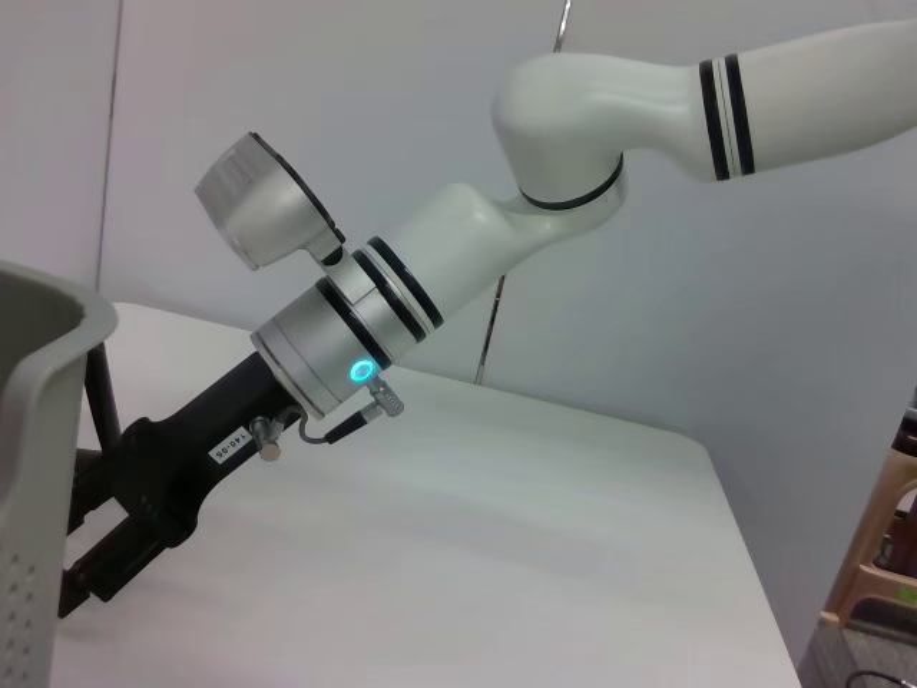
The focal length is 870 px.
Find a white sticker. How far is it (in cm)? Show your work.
Location: (239, 437)
Endpoints: (214, 458), (246, 432)
Size in the image = √((246 − 214)² + (458 − 432)²) = 41 px
Actual size ≈ 1.9 cm
Depth = focal length × actual size ÷ size in the image = 870 × 1.9 ÷ 41 = 40.3 cm
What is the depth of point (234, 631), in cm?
43.4
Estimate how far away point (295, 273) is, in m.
0.82
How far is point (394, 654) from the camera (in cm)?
44.4
